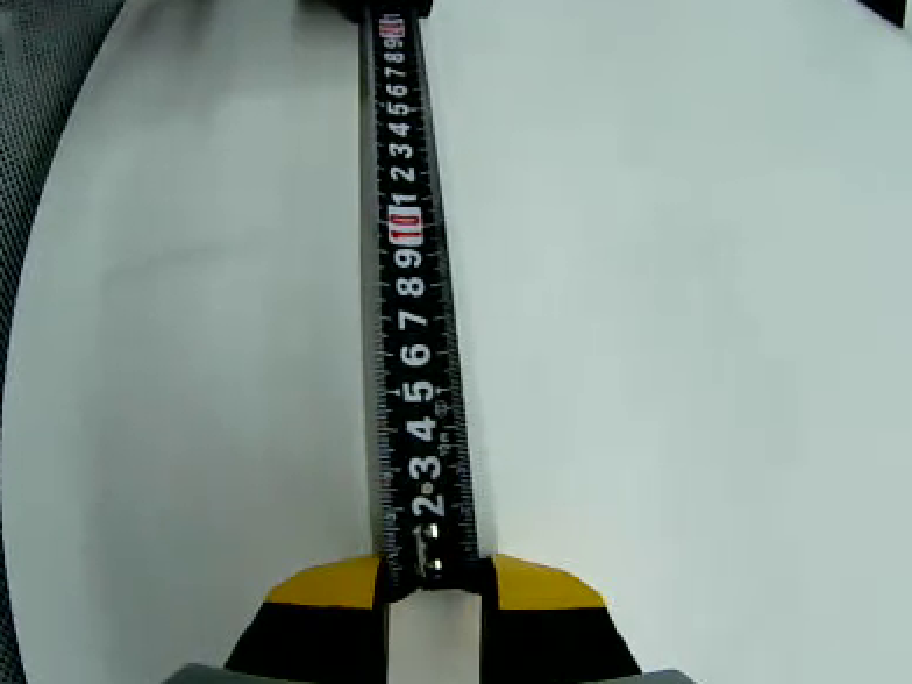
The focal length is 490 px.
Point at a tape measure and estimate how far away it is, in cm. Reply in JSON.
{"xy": [426, 517], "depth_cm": 10.9}
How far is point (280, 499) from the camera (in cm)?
13.2
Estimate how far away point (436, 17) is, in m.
0.199
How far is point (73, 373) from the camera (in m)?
0.143
